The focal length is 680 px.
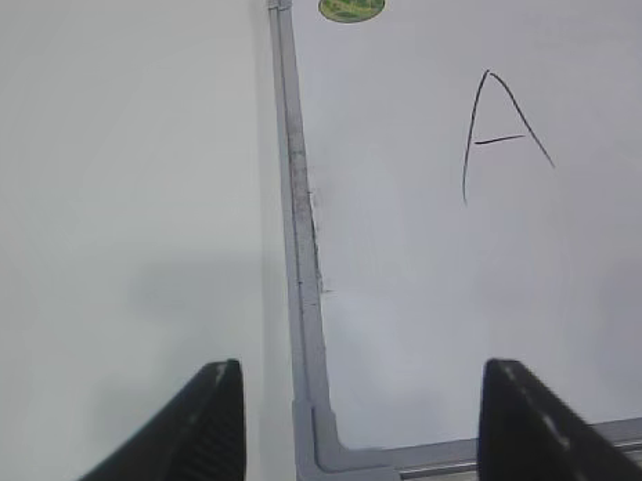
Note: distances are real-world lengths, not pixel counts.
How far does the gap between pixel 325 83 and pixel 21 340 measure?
0.268 meters

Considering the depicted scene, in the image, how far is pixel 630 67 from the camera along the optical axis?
0.484 metres

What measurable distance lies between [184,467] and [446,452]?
25.7 centimetres

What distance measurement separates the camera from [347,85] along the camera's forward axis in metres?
0.502

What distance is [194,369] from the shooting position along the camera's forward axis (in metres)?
0.367

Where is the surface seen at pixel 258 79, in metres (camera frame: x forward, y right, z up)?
(0.523, -0.048, 0.124)

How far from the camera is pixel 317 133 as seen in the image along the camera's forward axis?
0.470 metres

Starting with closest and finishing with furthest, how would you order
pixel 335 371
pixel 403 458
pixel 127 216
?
pixel 403 458, pixel 335 371, pixel 127 216

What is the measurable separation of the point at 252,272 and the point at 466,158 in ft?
0.520

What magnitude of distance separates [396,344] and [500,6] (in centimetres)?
32.7

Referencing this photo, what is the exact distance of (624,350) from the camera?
34.3 cm

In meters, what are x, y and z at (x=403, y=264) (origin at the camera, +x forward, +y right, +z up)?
(0.391, 0.048, -0.014)

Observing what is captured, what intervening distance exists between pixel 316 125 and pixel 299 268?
12.6cm

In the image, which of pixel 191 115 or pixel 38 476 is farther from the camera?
pixel 191 115

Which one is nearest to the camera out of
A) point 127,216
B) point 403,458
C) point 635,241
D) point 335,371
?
point 403,458

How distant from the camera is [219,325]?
383 mm

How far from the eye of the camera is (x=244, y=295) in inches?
15.52

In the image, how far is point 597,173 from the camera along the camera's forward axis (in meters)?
0.421

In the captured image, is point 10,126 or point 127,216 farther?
point 10,126

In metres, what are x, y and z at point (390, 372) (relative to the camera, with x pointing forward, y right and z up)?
(0.349, 0.036, -0.068)

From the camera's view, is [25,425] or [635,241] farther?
[635,241]

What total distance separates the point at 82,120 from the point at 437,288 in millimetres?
298

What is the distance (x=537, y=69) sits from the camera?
1.614ft
